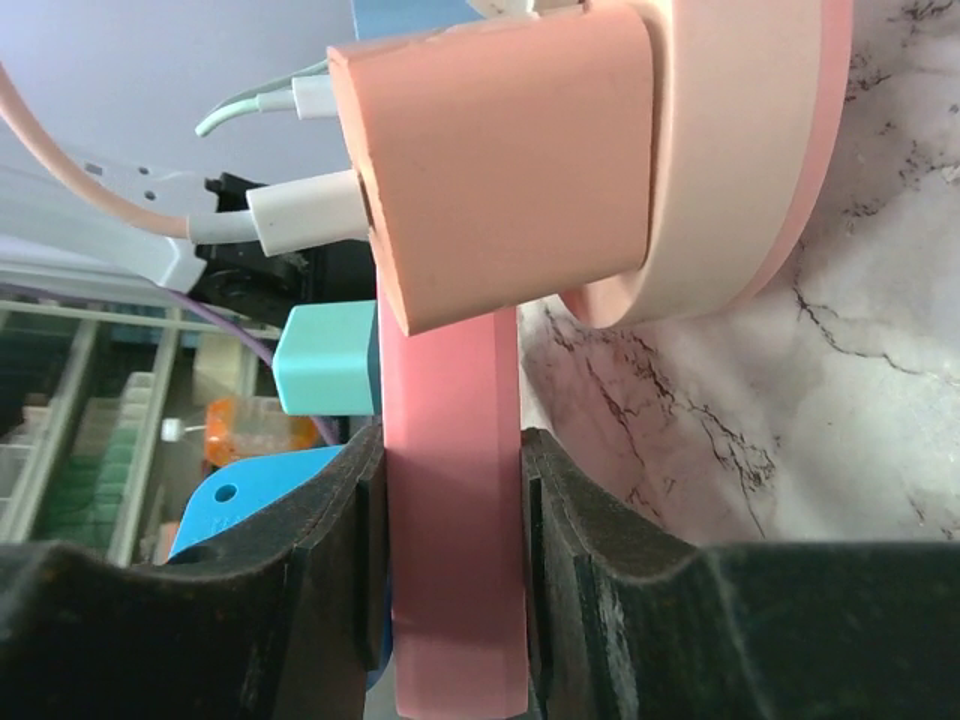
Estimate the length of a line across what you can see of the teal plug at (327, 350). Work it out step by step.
Physical span ≈ 3.8 cm
Edges: (327, 305), (327, 414)
Span in the image = 414 - 305 = 109 px
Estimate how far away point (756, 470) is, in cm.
13.7
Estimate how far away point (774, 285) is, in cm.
13.7
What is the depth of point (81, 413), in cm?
208.9
